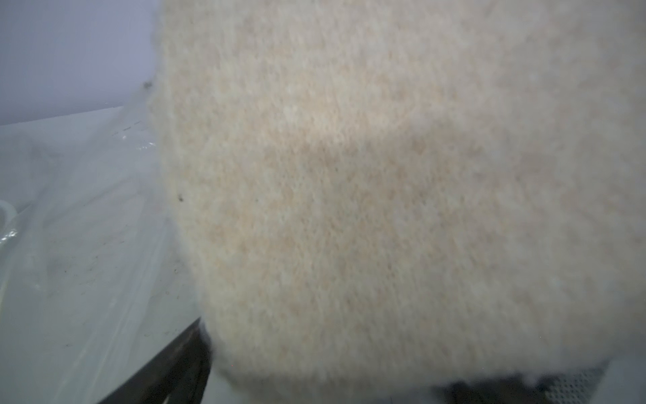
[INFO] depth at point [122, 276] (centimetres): 16
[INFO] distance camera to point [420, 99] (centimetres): 6
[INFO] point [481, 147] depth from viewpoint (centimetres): 6
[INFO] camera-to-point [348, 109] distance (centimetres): 6
